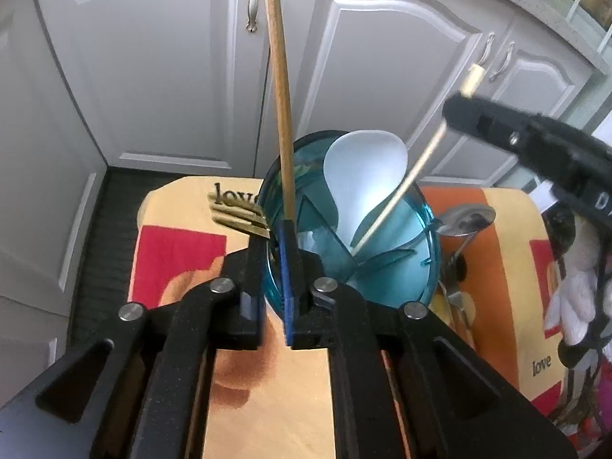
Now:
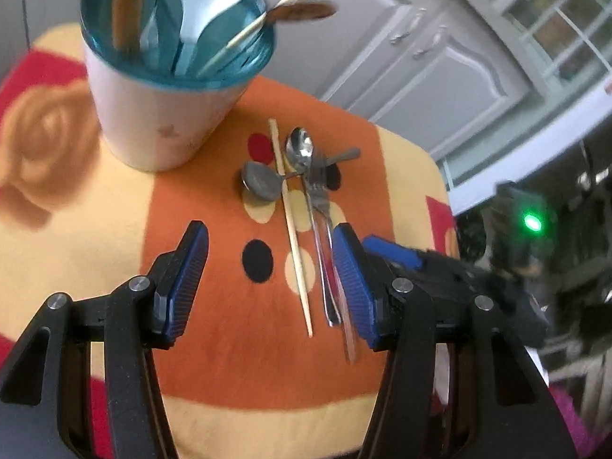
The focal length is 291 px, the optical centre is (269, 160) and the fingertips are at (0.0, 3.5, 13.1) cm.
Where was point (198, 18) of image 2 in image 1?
[354, 214]
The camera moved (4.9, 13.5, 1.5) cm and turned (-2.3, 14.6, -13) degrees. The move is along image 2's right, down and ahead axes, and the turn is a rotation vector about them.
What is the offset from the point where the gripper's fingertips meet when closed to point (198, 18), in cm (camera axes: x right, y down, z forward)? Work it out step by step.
Match in image 1: (354, 214)
Lens distortion: too large to triangulate
Estimated depth ≈ 18.2 cm
Right of the camera ≈ -5.0 cm
Down from the camera ≈ -10.0 cm
Offset = (right, down, depth) - fingertips = (-5.0, -10.0, 18.2) - (0.0, 3.5, 13.1) = (-5.0, -13.5, 5.1) cm
Between the fingers? no
